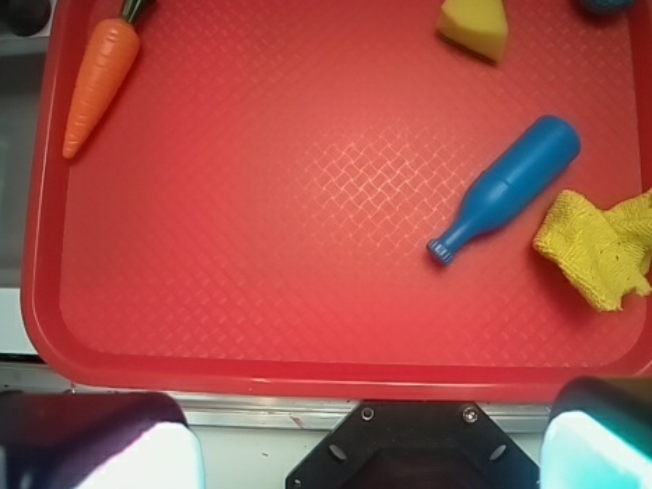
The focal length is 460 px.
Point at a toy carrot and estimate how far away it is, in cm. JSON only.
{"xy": [102, 84], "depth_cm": 31.3}
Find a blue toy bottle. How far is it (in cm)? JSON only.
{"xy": [507, 188], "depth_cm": 27.2}
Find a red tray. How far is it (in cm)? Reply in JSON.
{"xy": [274, 278], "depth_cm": 30.6}
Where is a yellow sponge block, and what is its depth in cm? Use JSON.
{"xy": [475, 6], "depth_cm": 29.1}
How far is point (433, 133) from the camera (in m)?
0.311
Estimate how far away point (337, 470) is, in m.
0.273
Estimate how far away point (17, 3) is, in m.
0.312
